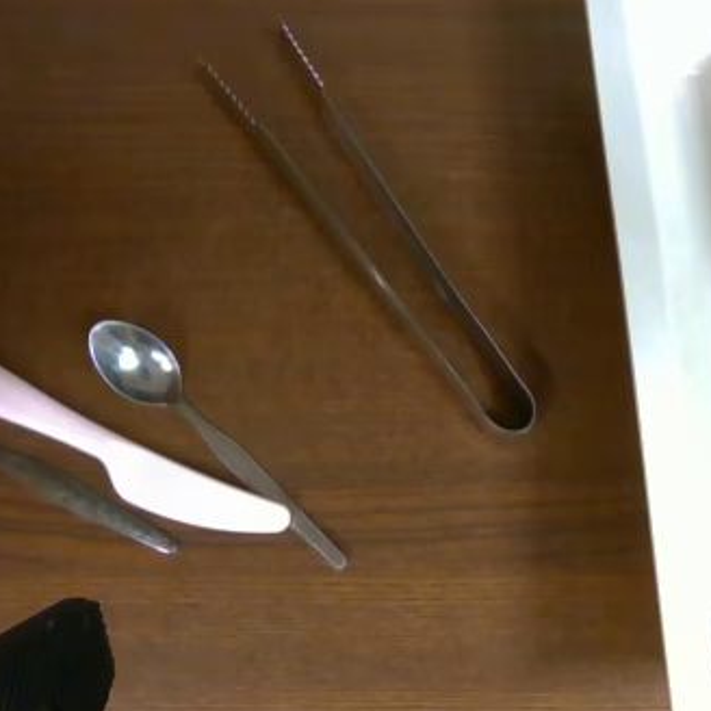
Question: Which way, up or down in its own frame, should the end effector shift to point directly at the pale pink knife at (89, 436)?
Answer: Down

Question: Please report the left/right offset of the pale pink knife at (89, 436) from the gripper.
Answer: Left 14.7 cm

